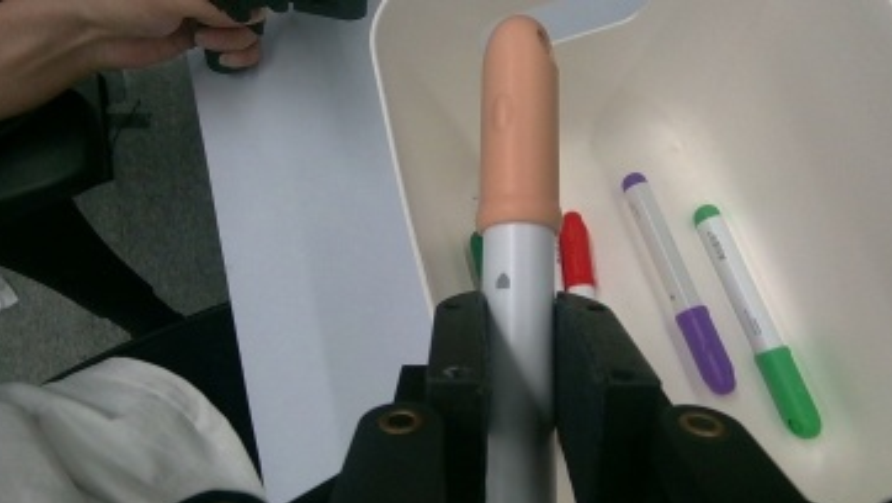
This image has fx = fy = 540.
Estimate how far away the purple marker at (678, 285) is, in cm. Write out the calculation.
Physical size ≈ 13.2 cm
Edges: (628, 175), (726, 390)
Size in pixels = sqrt((726 - 628)^2 + (390 - 175)^2) = 236 px
Depth = focal length * physical size / size in pixels = 540 * 13.2 / 236 = 30.2 cm
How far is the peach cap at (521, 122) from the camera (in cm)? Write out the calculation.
Physical size ≈ 1.5 cm
Edges: (482, 123), (558, 122)
Size in pixels = sqrt((558 - 482)^2 + (123 - 122)^2) = 76 px
Depth = focal length * physical size / size in pixels = 540 * 1.5 / 76 = 10.7 cm
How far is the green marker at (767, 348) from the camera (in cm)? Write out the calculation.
Physical size ≈ 13.4 cm
Edges: (697, 208), (812, 438)
Size in pixels = sqrt((812 - 697)^2 + (438 - 208)^2) = 257 px
Depth = focal length * physical size / size in pixels = 540 * 13.4 / 257 = 28.2 cm
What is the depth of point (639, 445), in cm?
7.3
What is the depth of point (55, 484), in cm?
33.6
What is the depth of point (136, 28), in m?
0.320
